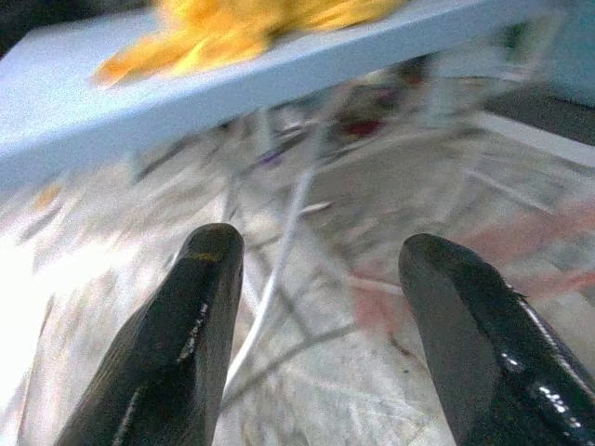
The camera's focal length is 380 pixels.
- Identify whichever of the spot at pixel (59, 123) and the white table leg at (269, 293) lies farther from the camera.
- The white table leg at (269, 293) is the more distant one.
